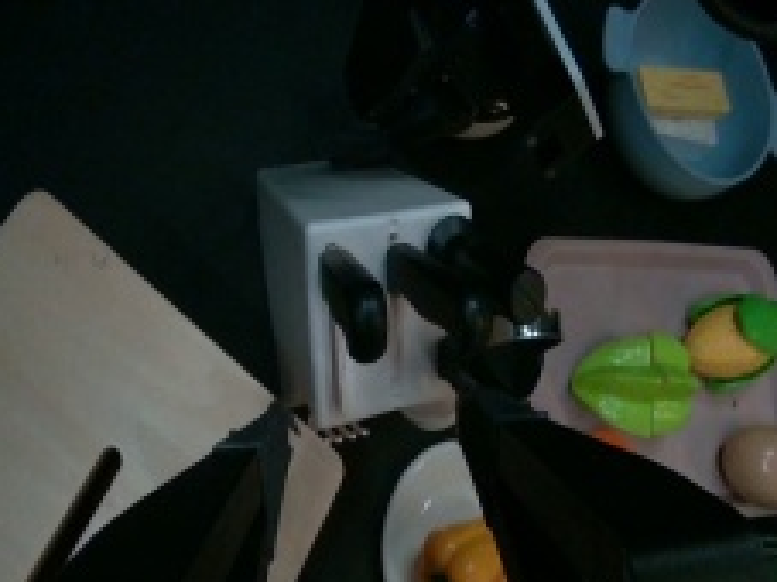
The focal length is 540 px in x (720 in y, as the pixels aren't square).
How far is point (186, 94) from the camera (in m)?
0.338
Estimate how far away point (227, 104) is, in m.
0.343
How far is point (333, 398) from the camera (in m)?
0.214
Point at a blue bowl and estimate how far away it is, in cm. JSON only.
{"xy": [669, 29], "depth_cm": 38.4}
